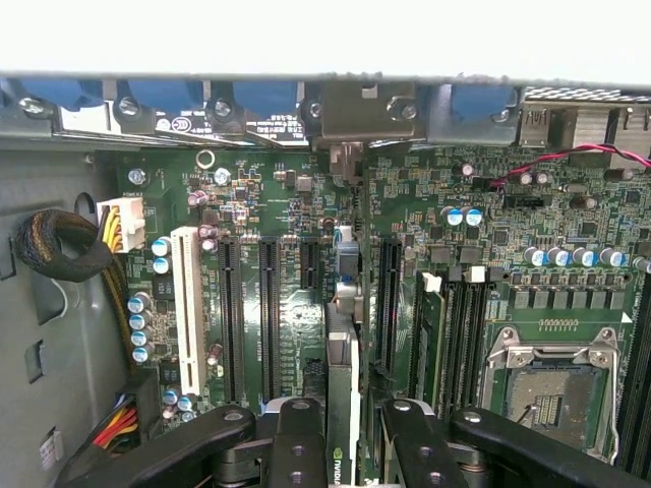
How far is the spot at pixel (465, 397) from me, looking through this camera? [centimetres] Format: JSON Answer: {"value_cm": 22.3}
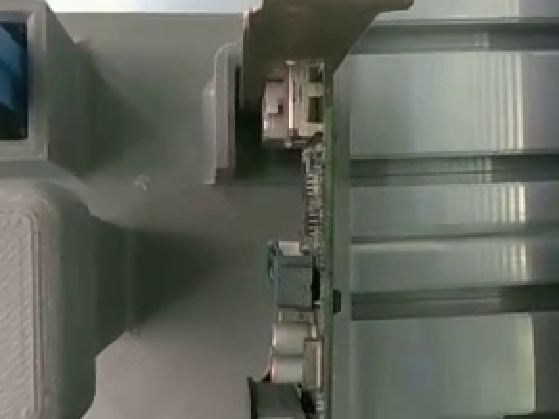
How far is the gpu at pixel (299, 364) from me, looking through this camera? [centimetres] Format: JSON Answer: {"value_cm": 15.0}
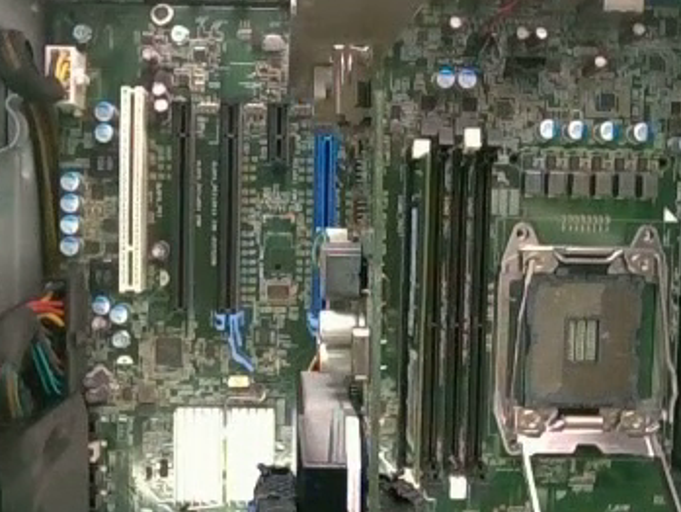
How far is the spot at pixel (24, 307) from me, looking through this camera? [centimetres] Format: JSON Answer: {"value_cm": 27.8}
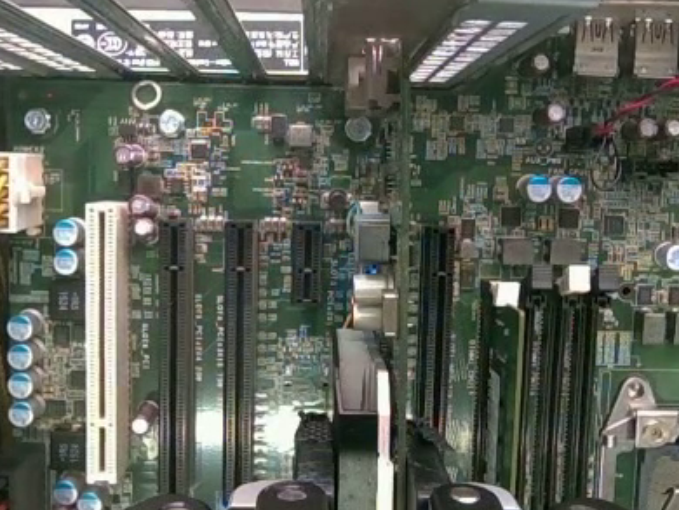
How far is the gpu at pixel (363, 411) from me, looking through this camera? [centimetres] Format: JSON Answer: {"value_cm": 13.3}
